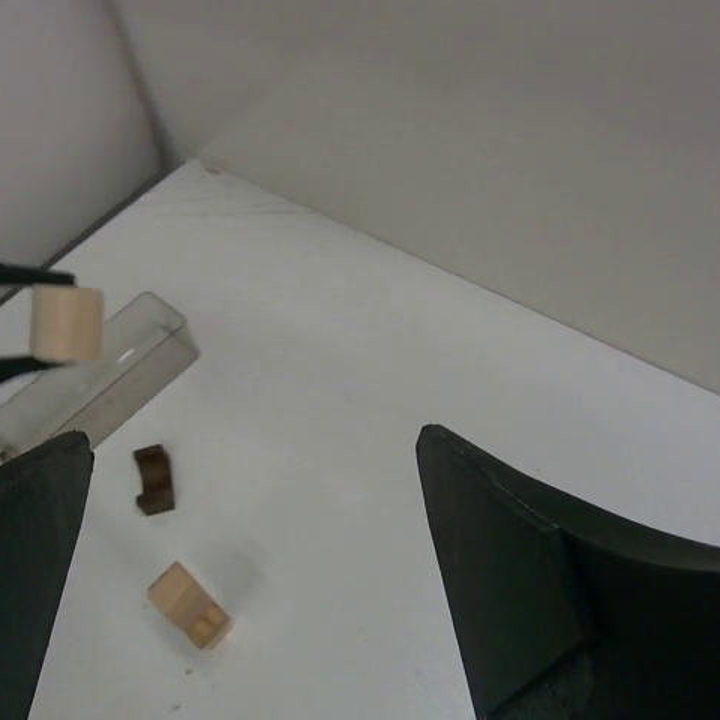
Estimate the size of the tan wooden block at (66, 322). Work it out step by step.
True span ≈ 3.3 cm
Opposite edges: (65, 362), (68, 287)
Span in pixels = sqrt((68 - 65)^2 + (362 - 287)^2) = 75 px
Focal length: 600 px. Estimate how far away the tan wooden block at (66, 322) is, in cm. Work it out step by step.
Depth = focal length * true span / span in pixels = 600 * 3.3 / 75 = 26.4 cm
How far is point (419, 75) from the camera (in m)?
0.504
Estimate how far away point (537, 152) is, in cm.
47.6
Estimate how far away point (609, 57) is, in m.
0.386
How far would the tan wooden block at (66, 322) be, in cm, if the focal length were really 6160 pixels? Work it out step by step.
Depth = focal length * true span / span in pixels = 6160 * 3.3 / 75 = 271.0 cm
